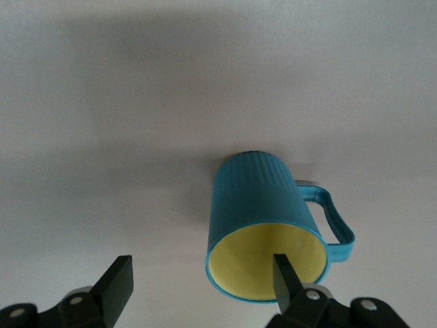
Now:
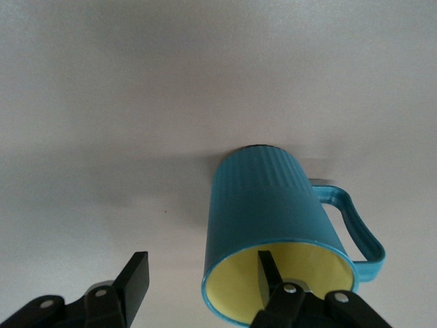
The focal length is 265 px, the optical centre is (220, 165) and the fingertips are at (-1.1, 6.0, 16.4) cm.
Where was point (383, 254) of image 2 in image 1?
[353, 238]
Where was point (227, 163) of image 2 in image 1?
[225, 167]
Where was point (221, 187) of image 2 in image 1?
[221, 186]
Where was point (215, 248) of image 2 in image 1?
[216, 231]
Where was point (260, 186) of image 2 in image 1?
[253, 183]
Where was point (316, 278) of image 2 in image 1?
[301, 259]
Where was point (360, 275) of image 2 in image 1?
[333, 255]
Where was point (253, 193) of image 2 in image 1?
[247, 189]
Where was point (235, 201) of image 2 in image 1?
[233, 195]
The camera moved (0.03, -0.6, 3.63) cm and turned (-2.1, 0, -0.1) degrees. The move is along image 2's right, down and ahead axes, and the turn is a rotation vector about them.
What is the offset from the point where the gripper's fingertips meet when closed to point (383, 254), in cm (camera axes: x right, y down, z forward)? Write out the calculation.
Match in image 1: (353, 238)
Lens distortion: small
With the camera's turn undone = (353, 238) rotated by (2.1, 0, 0.1) degrees = (352, 228)
Shift in x = 352 - 383 = -31 px
Pixels from centre = 352 - 220 = 132 px
Depth = (focal length * move right - pixels from centre * move ahead) / shift = (265 * 0.03 - 132 * 3.63) / (-31) = (7.95 - 479.16) / (-31) = -471.21 / (-31) = 15.2 cm
Right of the camera ≈ 9.5 cm
Down from the camera ≈ 5.2 cm
Offset = (right, down, depth) - fingertips = (9.5, 5.2, 15.2) - (-1.1, 6.0, 16.4) = (10.6, -0.8, -1.2) cm
Between the fingers? no
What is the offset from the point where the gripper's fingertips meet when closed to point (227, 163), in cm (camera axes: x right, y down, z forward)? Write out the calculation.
Match in image 1: (225, 167)
Lens distortion: small
With the camera's turn undone = (225, 167) rotated by (2.1, 0, 0.1) degrees = (225, 157)
Shift in y = 157 - 163 = -6 px, too small to triangulate
Estimated depth ≈ 19.6 cm
Right of the camera = (x - centre x) * depth / focal length = (227 - 220) * 19.6 / 265 = 0.5 cm
Down from the camera = (y - centre y) * depth / focal length = (163 - 165) * 19.6 / 265 = -0.1 cm
Offset = (right, down, depth) - fingertips = (0.5, -0.1, 19.6) - (-1.1, 6.0, 16.4) = (1.6, -6.1, 3.2) cm
Between the fingers? no
